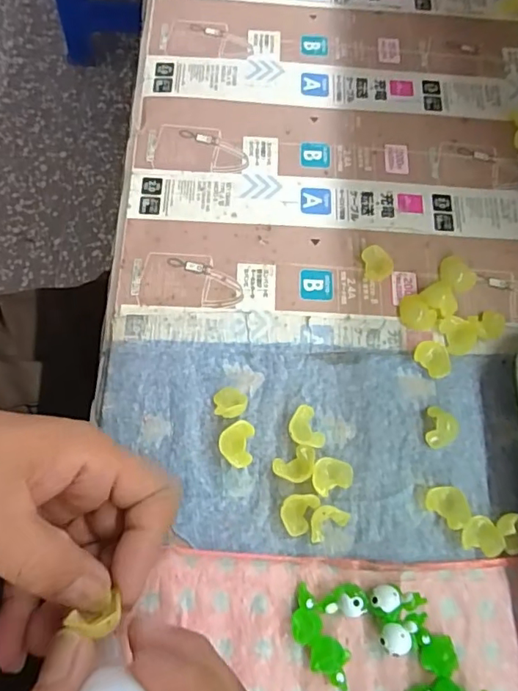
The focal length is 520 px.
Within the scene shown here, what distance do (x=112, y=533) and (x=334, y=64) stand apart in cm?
34.4

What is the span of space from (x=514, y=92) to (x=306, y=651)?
39.4cm

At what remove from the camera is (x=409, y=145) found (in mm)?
356

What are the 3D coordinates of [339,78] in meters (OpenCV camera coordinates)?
(0.058, -0.192, 0.372)

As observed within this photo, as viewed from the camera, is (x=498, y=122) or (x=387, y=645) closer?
(x=387, y=645)

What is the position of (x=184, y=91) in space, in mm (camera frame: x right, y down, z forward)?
(-52, -177, 360)

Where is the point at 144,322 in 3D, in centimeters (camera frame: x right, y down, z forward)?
(-6.8, -1.4, 30.6)

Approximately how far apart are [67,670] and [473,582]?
0.20 metres

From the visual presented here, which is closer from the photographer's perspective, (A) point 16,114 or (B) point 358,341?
(B) point 358,341

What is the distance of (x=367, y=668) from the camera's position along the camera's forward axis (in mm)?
255

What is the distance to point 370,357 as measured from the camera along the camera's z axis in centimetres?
30.6

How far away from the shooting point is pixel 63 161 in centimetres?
120.8

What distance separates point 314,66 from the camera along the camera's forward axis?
14.76 inches

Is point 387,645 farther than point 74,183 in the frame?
No

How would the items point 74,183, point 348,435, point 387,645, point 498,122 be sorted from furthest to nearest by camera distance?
point 74,183, point 498,122, point 348,435, point 387,645

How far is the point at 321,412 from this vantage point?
29.3 cm

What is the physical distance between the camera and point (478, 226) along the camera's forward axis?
1.119 ft

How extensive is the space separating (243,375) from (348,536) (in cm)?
10.4

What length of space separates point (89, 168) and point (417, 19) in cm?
96.6

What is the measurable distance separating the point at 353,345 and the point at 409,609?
0.464ft

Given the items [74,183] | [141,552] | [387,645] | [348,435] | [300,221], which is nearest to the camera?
[141,552]

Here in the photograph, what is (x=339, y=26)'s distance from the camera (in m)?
0.39

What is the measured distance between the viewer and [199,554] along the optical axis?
0.870 feet
